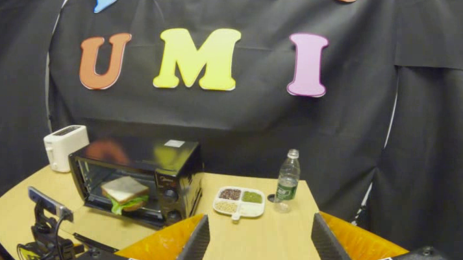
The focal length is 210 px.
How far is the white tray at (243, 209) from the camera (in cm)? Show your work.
Physical size ≈ 15.5 cm
Opposite edges: (213, 200), (264, 207)
Size in pixels = √((264 - 213)² + (207 - 200)²) = 51 px
Depth = focal length × physical size / size in pixels = 210 × 15.5 / 51 = 63.8 cm
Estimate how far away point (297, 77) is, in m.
0.717
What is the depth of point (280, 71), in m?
0.718
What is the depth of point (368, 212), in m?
0.846
